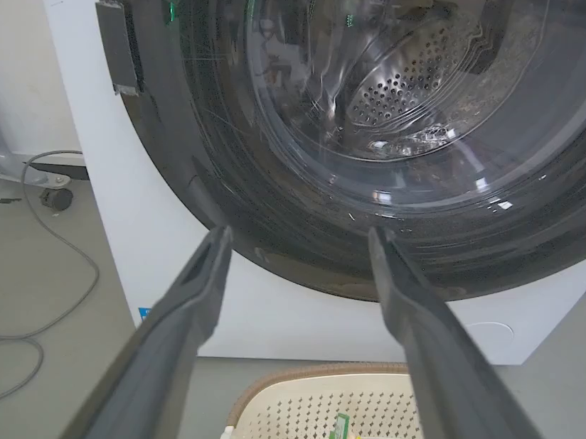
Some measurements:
Prompt: Okay, the spot at pixel [275, 427] versus the spot at pixel [466, 297]: which one's closer to the camera?
Response: That's the spot at pixel [466, 297].

Prompt: Give me the range from the camera to the spot at pixel [402, 168].
Response: Approximately 37.4 centimeters.

Prompt: What's the depth to the spot at pixel [492, 151]?
Response: The spot at pixel [492, 151] sits about 35.3 centimeters away.

Prompt: camera to the spot at pixel [503, 195] distance pls
Response: It's 34.3 centimeters away.

Prompt: How far from the camera would you say the spot at pixel [277, 60] is?
Response: It's roughly 30.3 centimeters from the lens.

Prompt: Could you check if the spot at pixel [191, 305] is closer to the camera than 4 centimeters? (Y/N)
Response: N.

Prompt: How far is the spot at pixel [466, 297] located from the spot at pixel [492, 151]?
Response: approx 15.8 centimeters

